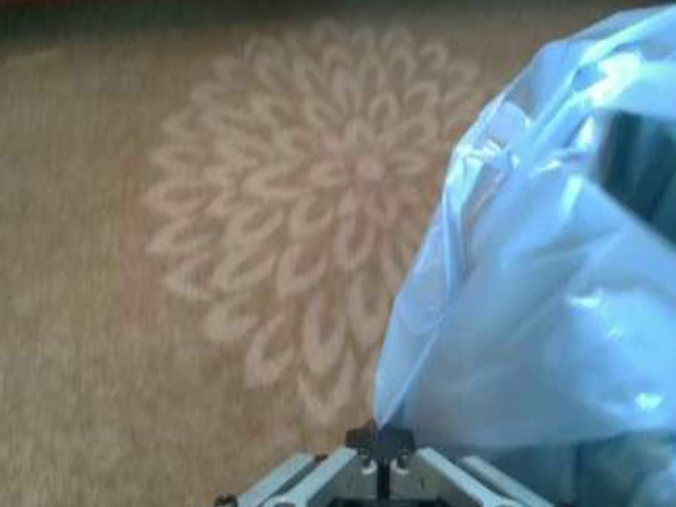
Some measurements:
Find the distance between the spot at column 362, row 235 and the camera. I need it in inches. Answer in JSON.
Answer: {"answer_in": 19.2}
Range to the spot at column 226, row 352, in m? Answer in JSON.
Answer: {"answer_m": 0.411}
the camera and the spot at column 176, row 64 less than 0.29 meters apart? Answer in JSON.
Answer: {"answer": false}
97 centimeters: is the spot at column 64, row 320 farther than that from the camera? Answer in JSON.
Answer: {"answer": false}
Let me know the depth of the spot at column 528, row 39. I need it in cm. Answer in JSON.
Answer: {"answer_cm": 70.2}
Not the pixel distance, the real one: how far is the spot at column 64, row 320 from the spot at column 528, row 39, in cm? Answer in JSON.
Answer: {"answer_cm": 62.0}
